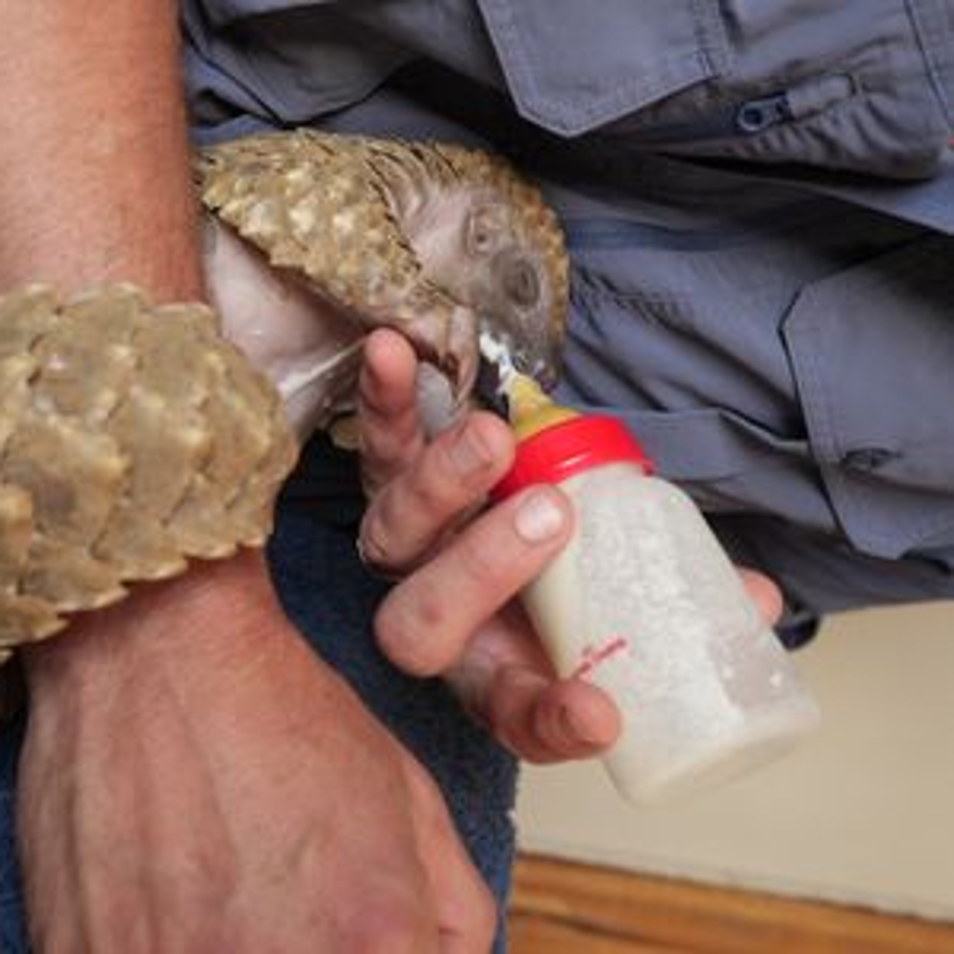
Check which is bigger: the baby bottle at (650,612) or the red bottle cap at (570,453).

That would be the baby bottle.

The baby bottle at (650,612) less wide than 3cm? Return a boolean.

false

